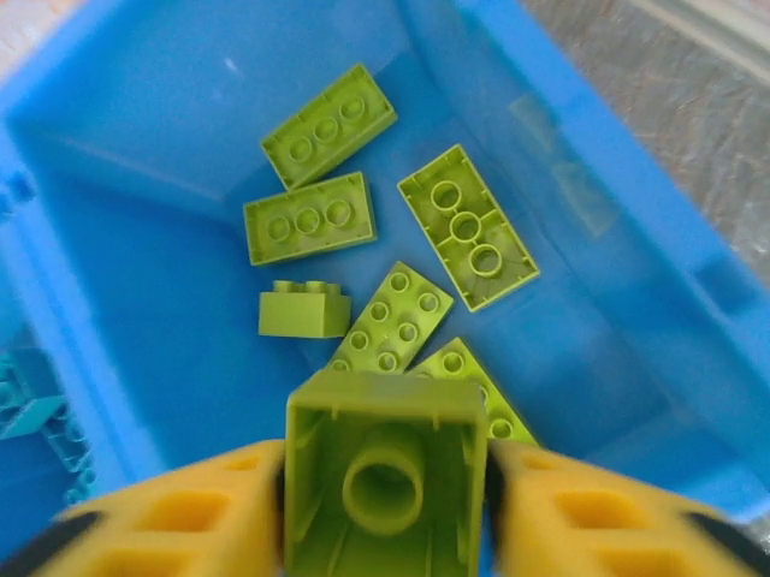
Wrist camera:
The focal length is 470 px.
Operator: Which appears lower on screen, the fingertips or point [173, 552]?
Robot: Point [173, 552].
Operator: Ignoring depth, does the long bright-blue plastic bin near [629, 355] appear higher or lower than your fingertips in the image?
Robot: Higher.
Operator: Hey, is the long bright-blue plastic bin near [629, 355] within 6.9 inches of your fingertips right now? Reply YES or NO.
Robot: YES.
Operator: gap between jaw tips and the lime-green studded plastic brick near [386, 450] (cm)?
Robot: 1.8 centimetres.
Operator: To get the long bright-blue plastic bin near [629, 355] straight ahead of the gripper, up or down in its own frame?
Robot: Down.
